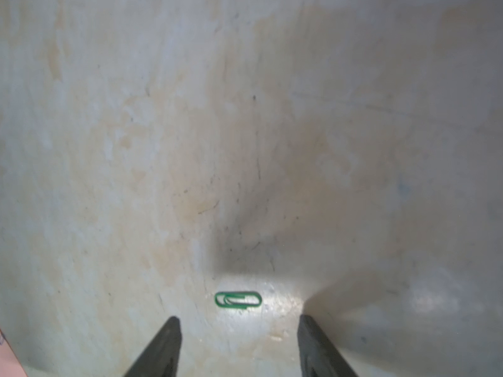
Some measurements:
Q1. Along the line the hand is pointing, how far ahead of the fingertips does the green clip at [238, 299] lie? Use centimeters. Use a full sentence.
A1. The approach-axis offset between the TCP and the green clip at [238, 299] is 1.2 cm.

